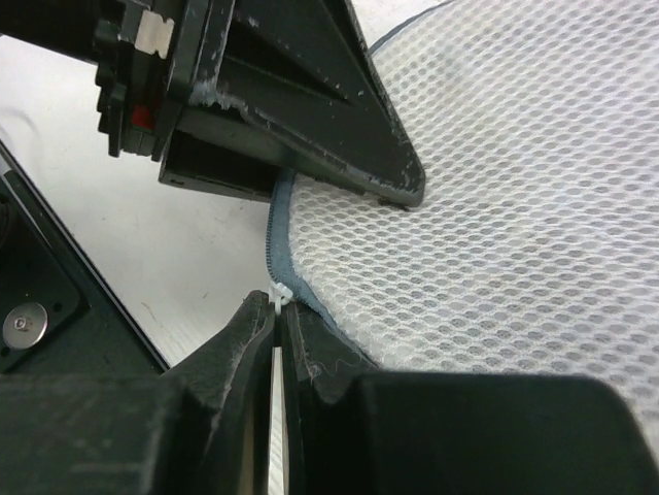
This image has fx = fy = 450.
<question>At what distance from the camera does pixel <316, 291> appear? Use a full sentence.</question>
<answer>From the viewpoint of this photo, pixel <316, 291> is 13 cm away.</answer>
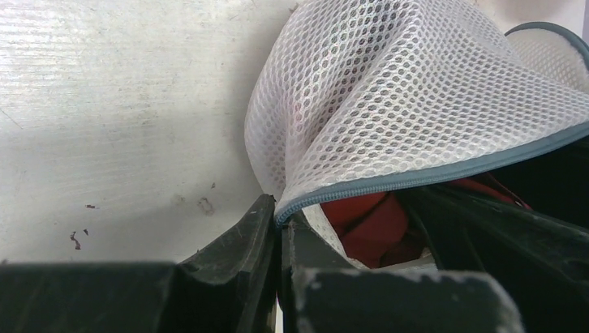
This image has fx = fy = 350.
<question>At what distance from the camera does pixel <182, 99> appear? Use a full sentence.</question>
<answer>From the viewpoint of this photo, pixel <182, 99> is 18 cm away.</answer>
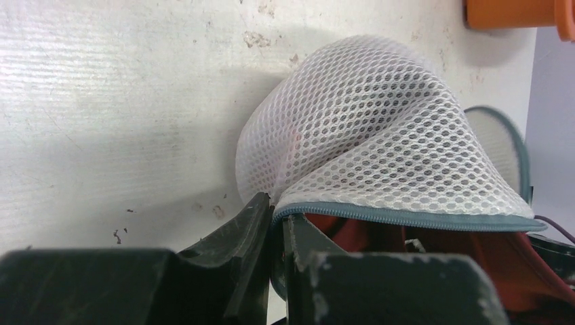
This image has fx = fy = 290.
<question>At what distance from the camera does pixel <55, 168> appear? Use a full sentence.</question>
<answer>From the viewpoint of this photo, pixel <55, 168> is 15 cm away.</answer>
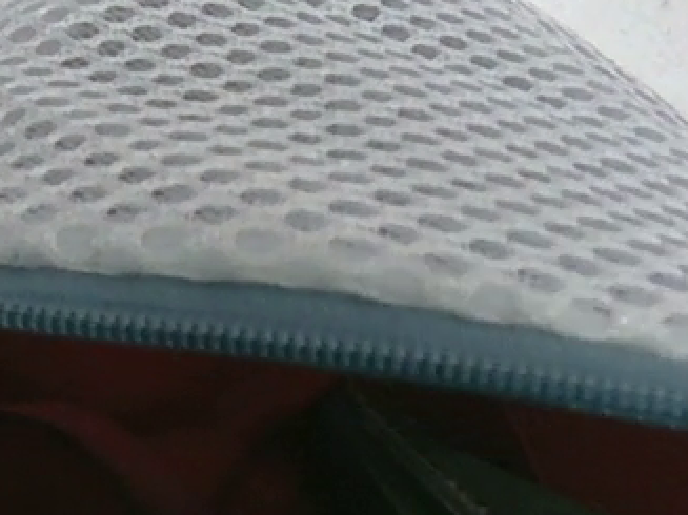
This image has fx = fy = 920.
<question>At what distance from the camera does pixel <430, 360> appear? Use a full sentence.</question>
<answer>From the viewpoint of this photo, pixel <430, 360> is 8 cm away.</answer>
